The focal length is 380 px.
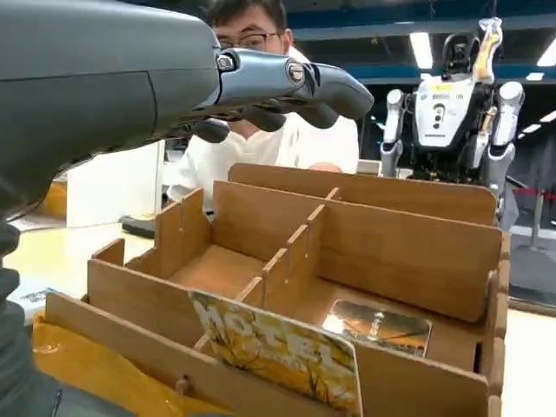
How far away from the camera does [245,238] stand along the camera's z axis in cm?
28.1

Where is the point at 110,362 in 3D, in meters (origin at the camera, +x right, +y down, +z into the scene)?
(-0.066, 0.061, 0.146)

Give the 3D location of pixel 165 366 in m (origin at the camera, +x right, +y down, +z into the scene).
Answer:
(-0.041, 0.058, 0.136)

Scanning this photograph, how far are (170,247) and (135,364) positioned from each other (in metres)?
0.116

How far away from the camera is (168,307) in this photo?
173mm

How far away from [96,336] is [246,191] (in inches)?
5.69

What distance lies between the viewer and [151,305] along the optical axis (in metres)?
0.178

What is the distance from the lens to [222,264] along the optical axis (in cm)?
27.2

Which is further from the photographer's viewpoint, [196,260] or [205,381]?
[196,260]

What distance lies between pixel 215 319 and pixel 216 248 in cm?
19.2

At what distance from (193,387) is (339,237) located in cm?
13.3

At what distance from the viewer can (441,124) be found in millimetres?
1946

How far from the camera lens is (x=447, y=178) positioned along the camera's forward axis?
6.712ft

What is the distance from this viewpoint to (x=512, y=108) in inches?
71.18

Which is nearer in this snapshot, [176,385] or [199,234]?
[176,385]

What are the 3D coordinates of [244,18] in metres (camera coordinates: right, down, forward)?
(-0.066, -0.376, 0.744)

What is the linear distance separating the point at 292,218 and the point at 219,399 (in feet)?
0.480

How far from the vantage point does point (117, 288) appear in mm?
186

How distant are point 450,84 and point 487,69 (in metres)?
0.173

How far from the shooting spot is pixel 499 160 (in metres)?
1.830
